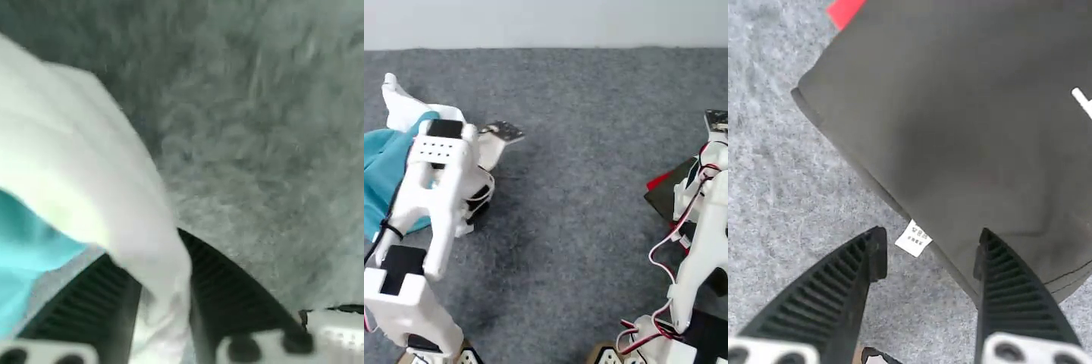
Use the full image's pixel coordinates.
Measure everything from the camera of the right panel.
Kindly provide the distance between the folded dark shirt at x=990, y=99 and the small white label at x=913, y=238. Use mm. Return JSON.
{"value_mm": 69}
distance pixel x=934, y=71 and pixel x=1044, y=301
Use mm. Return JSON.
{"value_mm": 94}
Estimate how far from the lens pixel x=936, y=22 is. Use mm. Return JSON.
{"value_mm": 136}
